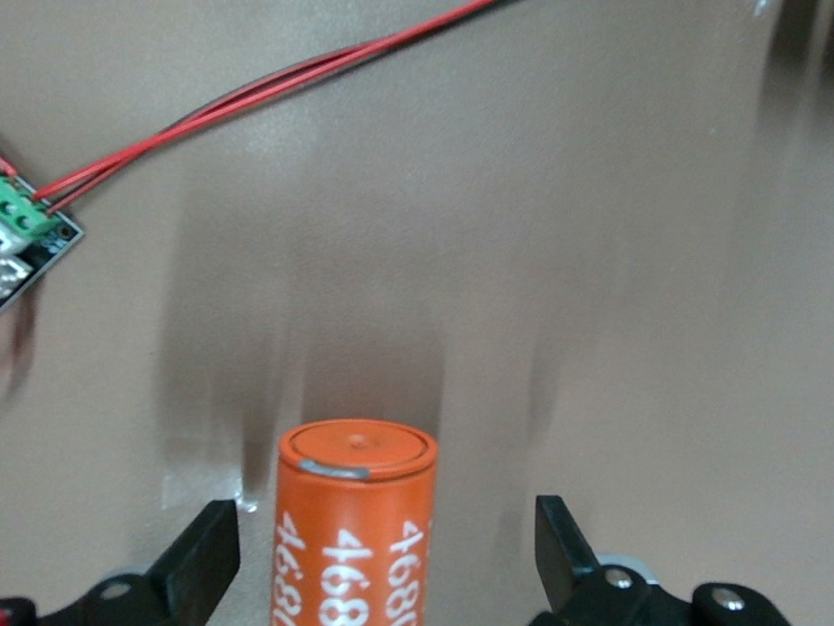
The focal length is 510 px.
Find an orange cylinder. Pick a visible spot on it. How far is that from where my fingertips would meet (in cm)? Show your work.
Where the fingertips would meet: pixel (389, 509), depth ~ 16.4 cm
Orange cylinder: pixel (355, 502), depth ~ 12.5 cm
Forward = object depth - fingertip depth = 12.5 - 16.4 = -3.9 cm
Right of the fingertips ~ -0.6 cm
Down from the fingertips ~ -1.7 cm
Distance = sqrt(forward**2 + right**2 + down**2) = sqrt((-3.9)**2 + (-0.6)**2 + (-1.7)**2) = 4.3 cm
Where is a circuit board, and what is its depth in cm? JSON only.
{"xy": [35, 238], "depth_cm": 14.0}
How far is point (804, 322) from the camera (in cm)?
18.7
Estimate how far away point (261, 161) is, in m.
0.153
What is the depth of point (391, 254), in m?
0.162
